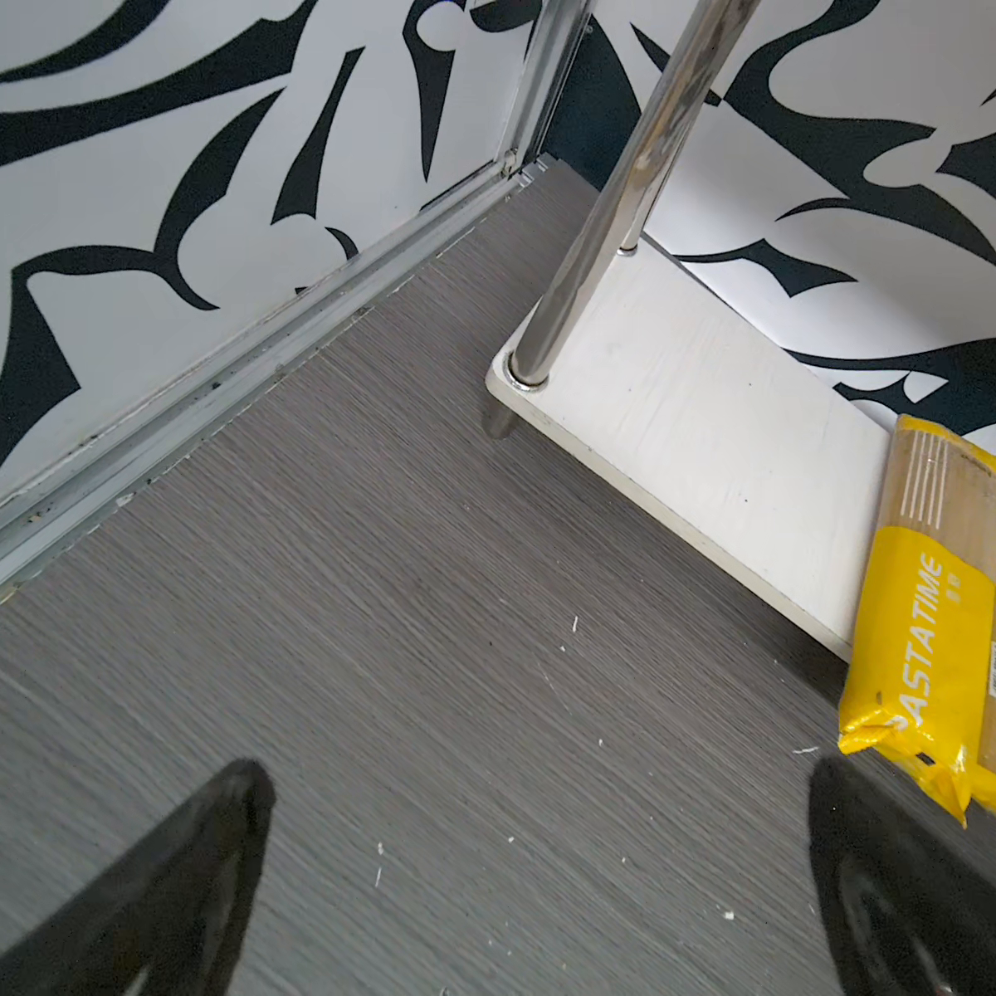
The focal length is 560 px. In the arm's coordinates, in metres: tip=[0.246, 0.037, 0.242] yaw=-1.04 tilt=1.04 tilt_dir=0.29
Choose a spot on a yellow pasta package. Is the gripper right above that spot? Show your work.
Yellow pasta package: at (923, 620)
Where the gripper would land: (361, 815)
Gap right in the image ≈ 0.316 m
Gap up in the image ≈ 0.098 m
Image right, in the arm's axes = (cos(yaw), sin(yaw)) = (cos(-1.04), sin(-1.04)) = (0.506, -0.862)
Image up, in the arm's axes = (-sin(yaw), cos(yaw)) = (0.862, 0.506)
Move = gap right × image right + gap up × image up = 0.316 × (0.506, -0.862) + 0.098 × (0.862, 0.506) = (0.244, -0.223) m
Target = tip + move = (0.246, 0.037) + (0.244, -0.223) = (0.490, -0.186) m
Length of the move = √(0.244² + (-0.223)²) = 0.331 m
Lined up (within 0.02 m)? 0.331 ≥ 0.02, so no
